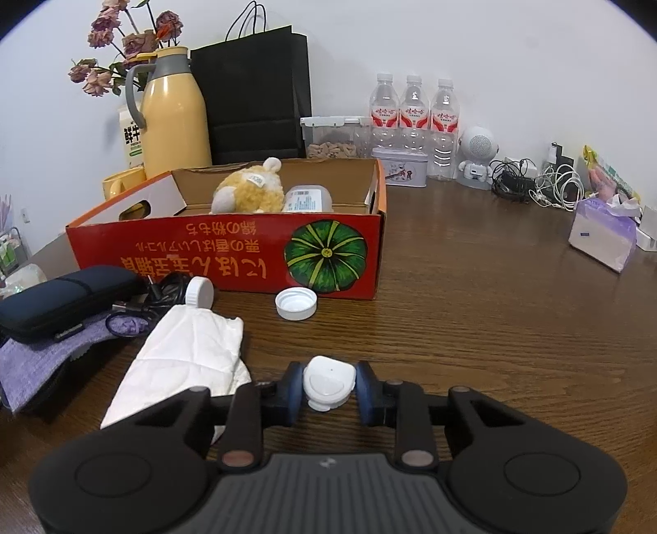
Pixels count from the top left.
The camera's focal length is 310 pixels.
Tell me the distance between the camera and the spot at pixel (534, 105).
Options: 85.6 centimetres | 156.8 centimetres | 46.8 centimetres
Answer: 46.8 centimetres
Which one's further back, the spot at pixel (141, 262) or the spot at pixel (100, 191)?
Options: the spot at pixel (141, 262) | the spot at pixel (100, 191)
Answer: the spot at pixel (100, 191)
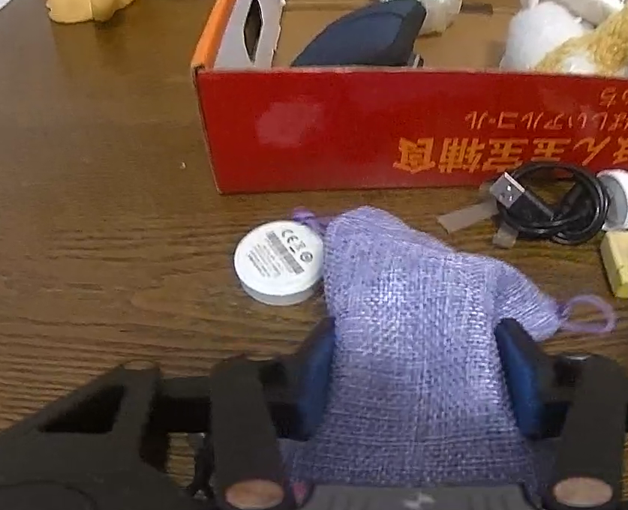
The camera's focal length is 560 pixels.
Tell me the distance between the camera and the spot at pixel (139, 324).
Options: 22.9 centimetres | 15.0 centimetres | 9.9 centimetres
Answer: 22.9 centimetres
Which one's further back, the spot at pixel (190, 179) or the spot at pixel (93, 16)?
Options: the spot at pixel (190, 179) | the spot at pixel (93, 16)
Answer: the spot at pixel (93, 16)
